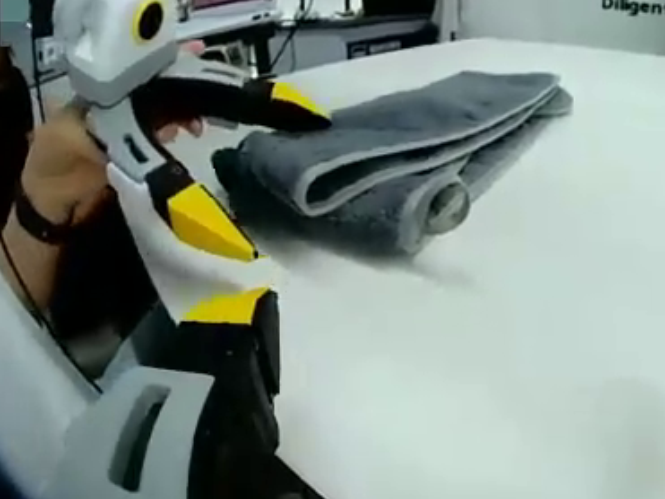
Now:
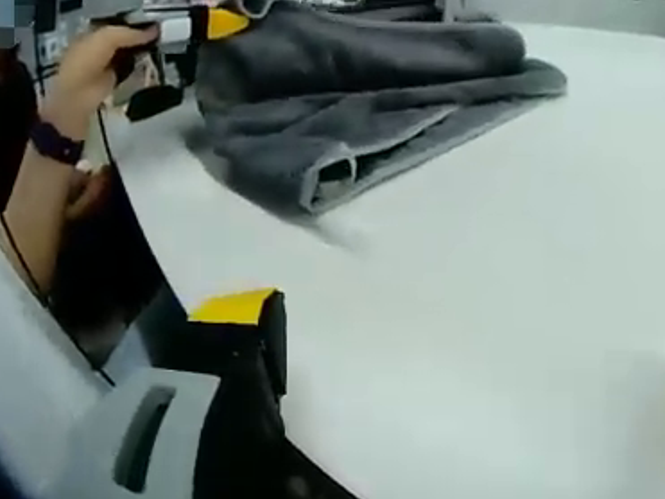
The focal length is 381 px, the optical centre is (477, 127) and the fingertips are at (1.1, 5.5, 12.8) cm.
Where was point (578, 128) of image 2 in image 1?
[582, 148]
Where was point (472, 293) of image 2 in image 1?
[479, 322]
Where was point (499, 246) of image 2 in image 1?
[507, 274]
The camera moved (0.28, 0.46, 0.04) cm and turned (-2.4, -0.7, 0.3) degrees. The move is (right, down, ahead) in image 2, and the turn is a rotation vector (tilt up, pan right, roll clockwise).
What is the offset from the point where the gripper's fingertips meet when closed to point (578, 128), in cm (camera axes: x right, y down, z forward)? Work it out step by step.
In image 1: (582, 148)
Lens distortion: small
Corrected for the turn = (582, 148) rotated by (2.4, 0.7, -0.3) degrees = (587, 132)
Disparity in x = 587 - 578 = 9 px, too small to triangulate
Depth ≈ 33.7 cm
Right of the camera ≈ 9.1 cm
Down from the camera ≈ 0.1 cm
Offset = (right, down, depth) - fingertips = (9.1, 0.1, 33.7) - (1.1, 5.5, 12.8) = (8.0, -5.4, 20.9) cm
Between the fingers? no
